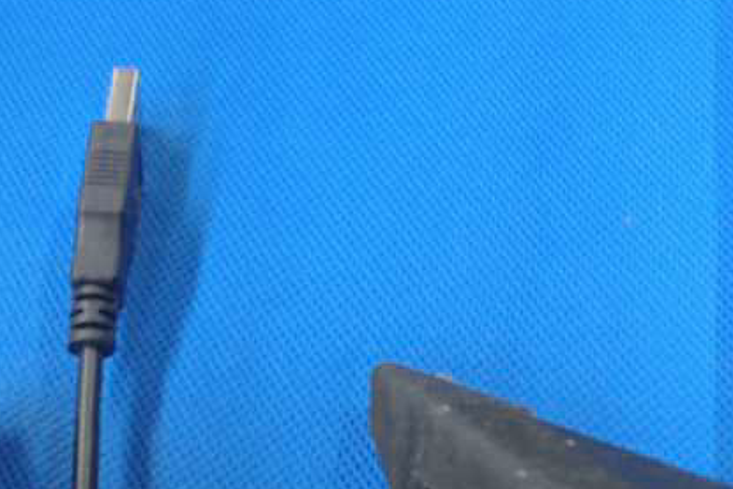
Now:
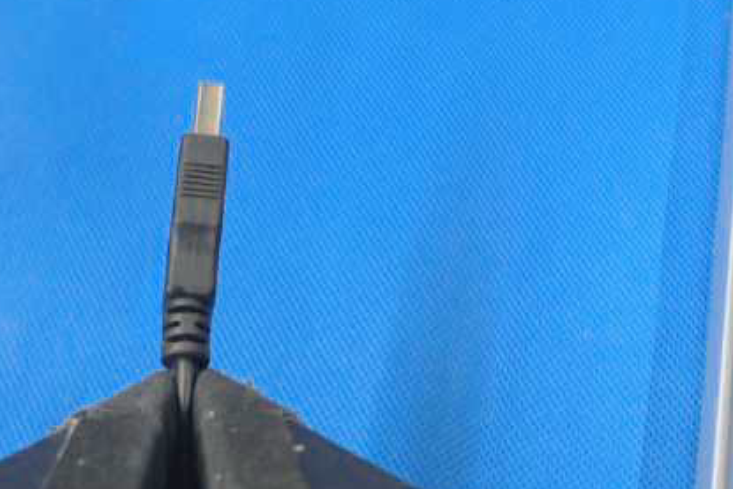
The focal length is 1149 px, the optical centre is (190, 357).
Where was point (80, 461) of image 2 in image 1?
on the gripper
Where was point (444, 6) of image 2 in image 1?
out of view
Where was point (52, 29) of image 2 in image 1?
out of view
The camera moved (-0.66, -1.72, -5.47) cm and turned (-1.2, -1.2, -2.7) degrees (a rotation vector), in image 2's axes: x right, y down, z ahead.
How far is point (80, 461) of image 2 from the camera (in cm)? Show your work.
Match in image 1: it moves with the camera, so can't triangulate
Estimated depth ~ 10.7 cm
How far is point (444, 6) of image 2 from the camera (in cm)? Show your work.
Match in image 1: out of view, so can't triangulate
Estimated depth ~ 27.1 cm
